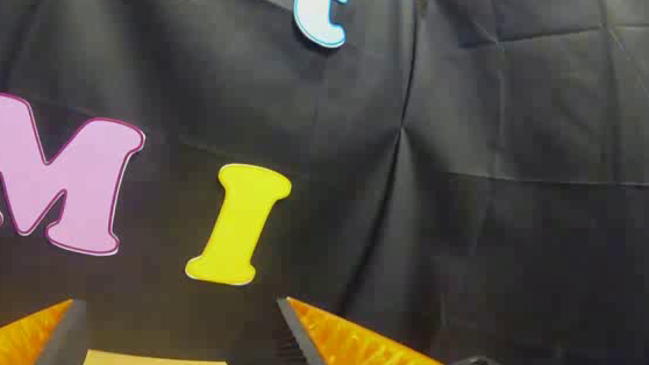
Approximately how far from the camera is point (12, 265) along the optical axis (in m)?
0.574

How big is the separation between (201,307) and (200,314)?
25 millimetres

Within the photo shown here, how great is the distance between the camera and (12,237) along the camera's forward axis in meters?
0.568

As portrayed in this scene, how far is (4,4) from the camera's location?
18.52 inches

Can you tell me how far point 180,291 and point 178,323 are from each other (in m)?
0.116

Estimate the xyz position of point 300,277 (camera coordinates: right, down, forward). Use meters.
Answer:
(-0.053, 0.301, 1.033)

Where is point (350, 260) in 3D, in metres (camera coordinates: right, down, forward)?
(0.088, 0.257, 1.082)

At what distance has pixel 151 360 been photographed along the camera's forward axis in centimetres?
82.1

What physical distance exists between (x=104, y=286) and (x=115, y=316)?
10.3 centimetres

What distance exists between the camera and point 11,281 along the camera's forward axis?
575mm

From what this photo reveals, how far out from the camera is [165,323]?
84.2cm

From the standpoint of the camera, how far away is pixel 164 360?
846 millimetres

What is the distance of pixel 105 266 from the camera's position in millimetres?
716

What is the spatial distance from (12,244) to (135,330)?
399mm

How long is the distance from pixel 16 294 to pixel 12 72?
57.1 centimetres

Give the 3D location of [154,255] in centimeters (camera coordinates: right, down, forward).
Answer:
(-38.2, 20.2, 78.9)

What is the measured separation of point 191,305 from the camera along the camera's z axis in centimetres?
87.7
